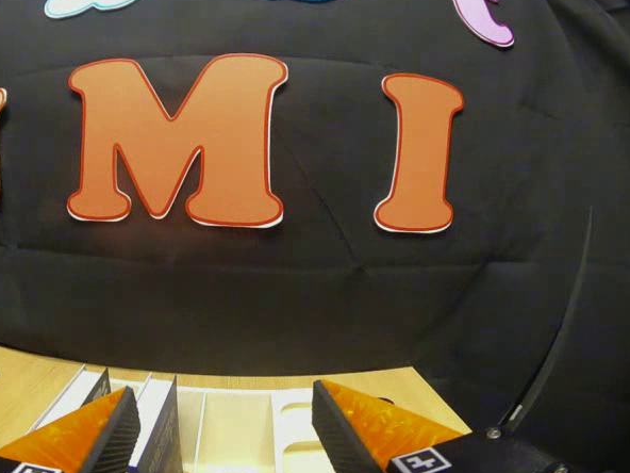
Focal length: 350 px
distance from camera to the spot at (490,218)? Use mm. 607mm.
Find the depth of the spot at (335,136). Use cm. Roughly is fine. 50cm.
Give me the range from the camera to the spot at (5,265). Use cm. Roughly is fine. 47cm.
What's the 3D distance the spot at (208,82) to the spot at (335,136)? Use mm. 210mm.
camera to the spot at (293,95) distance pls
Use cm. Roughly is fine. 47cm.
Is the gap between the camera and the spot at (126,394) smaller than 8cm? No.
